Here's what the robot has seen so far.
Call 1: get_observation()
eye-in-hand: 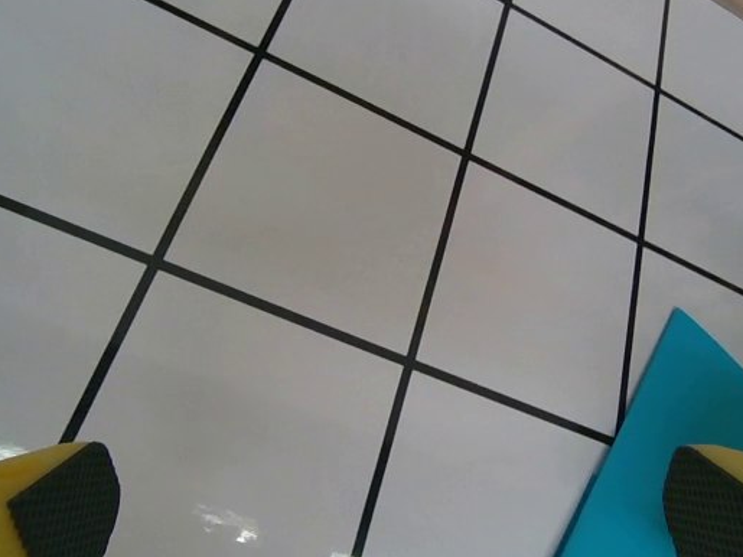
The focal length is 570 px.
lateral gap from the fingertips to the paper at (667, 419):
right 0.125 m
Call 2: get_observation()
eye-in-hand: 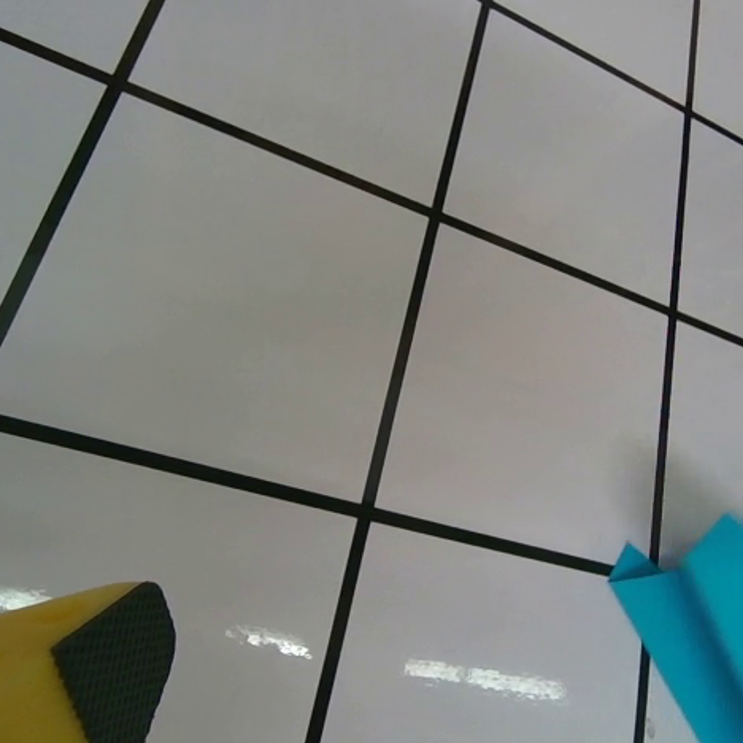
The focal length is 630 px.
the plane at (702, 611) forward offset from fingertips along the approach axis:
0.086 m
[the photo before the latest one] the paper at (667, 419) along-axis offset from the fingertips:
0.128 m
